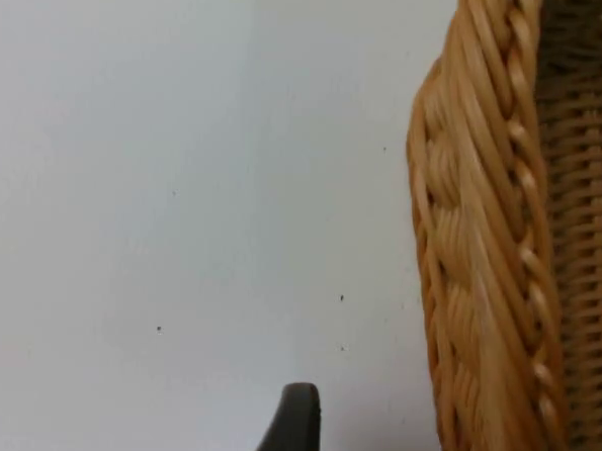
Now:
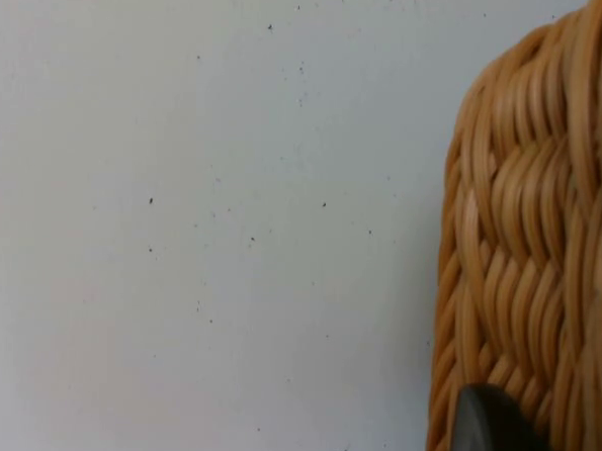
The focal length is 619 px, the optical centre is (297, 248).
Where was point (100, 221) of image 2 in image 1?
[302, 319]
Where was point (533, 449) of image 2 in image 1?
on the gripper
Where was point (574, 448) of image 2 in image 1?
on the gripper
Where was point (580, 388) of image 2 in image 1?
on the gripper
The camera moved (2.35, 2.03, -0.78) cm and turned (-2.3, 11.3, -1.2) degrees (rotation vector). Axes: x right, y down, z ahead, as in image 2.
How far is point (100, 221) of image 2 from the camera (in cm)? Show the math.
Match in image 1: (302, 319)
Lens distortion: small
With the camera's turn undone = (302, 319) rotated by (2.3, -11.3, 1.2) degrees = (177, 294)
Disparity in x = 177 - 100 = 77 px
Pixels from centre = 177 - 297 = -120 px
Depth = (focal length * move right - pixels from centre * move ahead) / disparity = (619 * 2.35 - (-120) * (-0.78)) / 77 = (1454.65 - 93.6) / 77 = 1361.05 / 77 = 17.7 cm
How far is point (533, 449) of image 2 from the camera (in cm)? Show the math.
Match in image 1: it moves with the camera, so can't triangulate
Depth: about 9.1 cm
